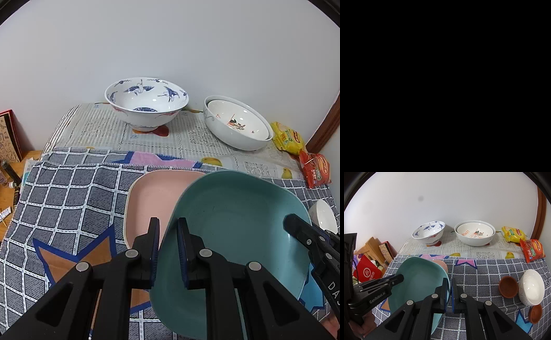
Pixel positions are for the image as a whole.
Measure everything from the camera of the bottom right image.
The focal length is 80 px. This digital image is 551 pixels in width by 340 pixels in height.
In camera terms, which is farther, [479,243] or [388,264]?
[388,264]

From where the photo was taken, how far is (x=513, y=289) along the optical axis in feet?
0.554

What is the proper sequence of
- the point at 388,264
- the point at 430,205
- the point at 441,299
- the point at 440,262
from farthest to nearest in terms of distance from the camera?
the point at 388,264 > the point at 430,205 > the point at 440,262 > the point at 441,299

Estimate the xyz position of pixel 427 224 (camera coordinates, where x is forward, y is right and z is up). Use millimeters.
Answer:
(433, -131, 214)

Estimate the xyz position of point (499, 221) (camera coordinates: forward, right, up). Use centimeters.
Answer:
(37.0, 30.5, 23.6)

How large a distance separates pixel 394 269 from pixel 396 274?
0.759ft

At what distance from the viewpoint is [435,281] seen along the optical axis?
0.149 m

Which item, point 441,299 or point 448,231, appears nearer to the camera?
point 441,299

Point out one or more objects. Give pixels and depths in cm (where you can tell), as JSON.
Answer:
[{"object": "plain white bowl", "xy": [531, 286]}, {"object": "larger white bowl", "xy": [474, 234], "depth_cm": 39.2}, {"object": "yellow snack packet", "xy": [512, 234], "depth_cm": 29.5}, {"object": "brown clay cup", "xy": [508, 286], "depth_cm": 18.5}]

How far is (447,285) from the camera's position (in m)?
0.106

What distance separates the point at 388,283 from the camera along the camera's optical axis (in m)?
0.104

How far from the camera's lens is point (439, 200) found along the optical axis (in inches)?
13.50

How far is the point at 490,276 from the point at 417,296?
0.225 metres

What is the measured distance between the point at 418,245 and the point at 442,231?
17.0 cm

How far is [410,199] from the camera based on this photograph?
1.100ft

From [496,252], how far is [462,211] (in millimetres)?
282

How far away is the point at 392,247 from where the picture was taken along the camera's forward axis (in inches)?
25.09

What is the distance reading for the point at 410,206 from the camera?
14.52 inches
